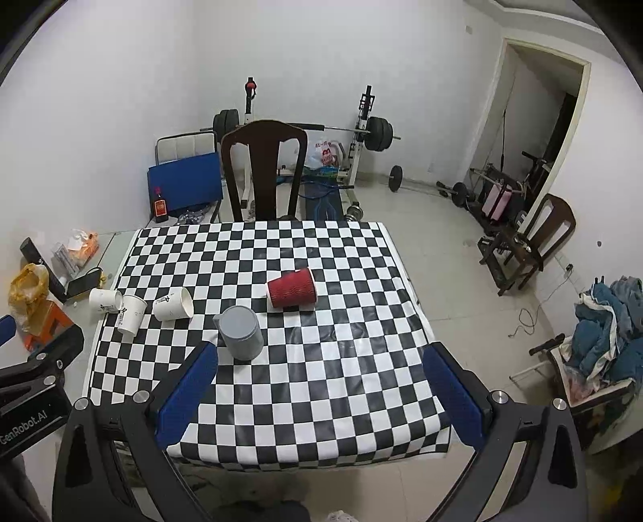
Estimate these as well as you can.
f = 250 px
which nearer the point at (x=123, y=339) vs the point at (x=387, y=171): point at (x=123, y=339)
the point at (x=354, y=317) camera distance (feet): 1.9
the point at (x=335, y=132) ↔ the point at (x=260, y=153) distance (feet): 4.6
the point at (x=451, y=198) observed depth (feet): 8.7
farthest of the point at (x=364, y=186) and the point at (x=335, y=132): point at (x=364, y=186)
